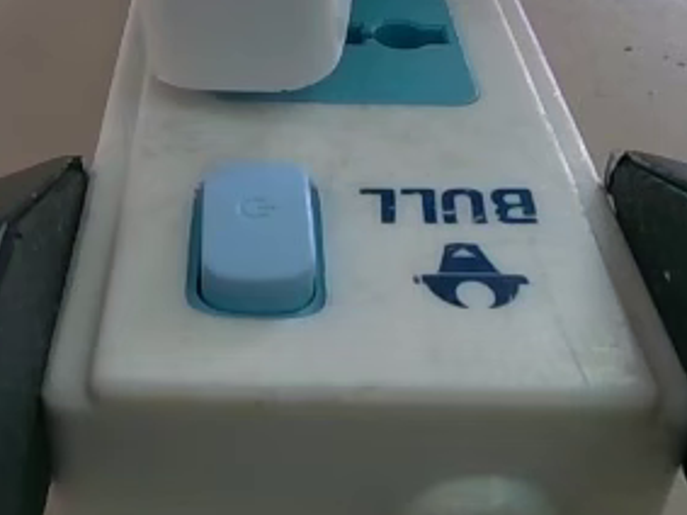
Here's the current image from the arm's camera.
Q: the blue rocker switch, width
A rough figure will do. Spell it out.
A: Twelve millimetres
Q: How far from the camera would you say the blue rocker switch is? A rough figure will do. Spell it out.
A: Ninety-one millimetres
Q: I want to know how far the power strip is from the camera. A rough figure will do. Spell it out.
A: Eighty-six millimetres
